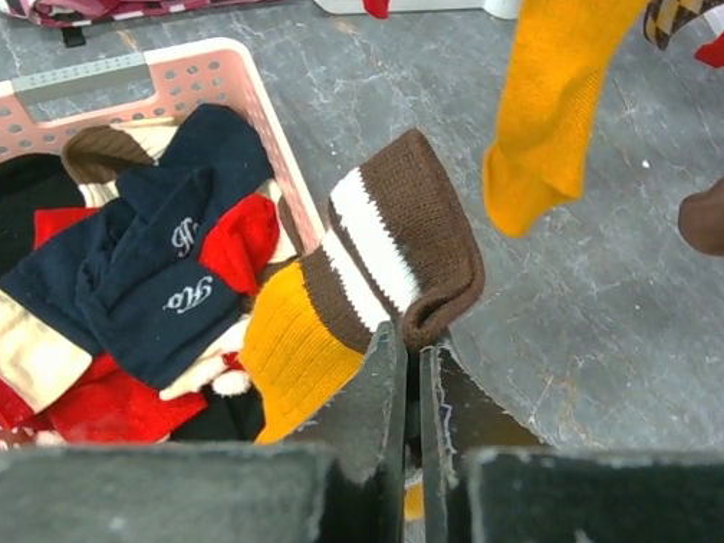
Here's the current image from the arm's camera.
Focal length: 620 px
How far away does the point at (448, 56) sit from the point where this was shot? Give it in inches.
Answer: The distance from the camera to the point at (448, 56) is 21.6 in.
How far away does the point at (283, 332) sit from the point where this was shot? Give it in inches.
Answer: The distance from the camera to the point at (283, 332) is 7.4 in.
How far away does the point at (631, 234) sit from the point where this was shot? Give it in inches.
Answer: The distance from the camera to the point at (631, 234) is 19.2 in.
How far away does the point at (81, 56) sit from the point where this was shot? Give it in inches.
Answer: The distance from the camera to the point at (81, 56) is 20.5 in.
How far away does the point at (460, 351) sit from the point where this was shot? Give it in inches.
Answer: The distance from the camera to the point at (460, 351) is 17.3 in.
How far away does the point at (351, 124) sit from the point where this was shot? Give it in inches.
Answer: The distance from the camera to the point at (351, 124) is 20.2 in.
